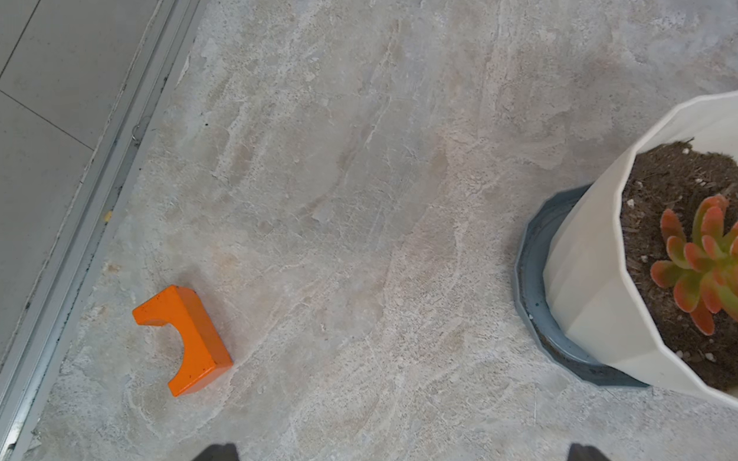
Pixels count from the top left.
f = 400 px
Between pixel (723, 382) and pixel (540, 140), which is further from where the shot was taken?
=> pixel (540, 140)
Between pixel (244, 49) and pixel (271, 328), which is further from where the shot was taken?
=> pixel (244, 49)
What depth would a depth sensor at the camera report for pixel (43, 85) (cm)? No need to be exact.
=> 31
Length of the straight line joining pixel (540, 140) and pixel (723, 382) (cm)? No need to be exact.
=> 19
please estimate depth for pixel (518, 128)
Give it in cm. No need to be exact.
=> 31
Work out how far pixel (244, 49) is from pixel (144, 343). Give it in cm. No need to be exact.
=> 23
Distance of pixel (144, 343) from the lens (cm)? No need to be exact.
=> 29
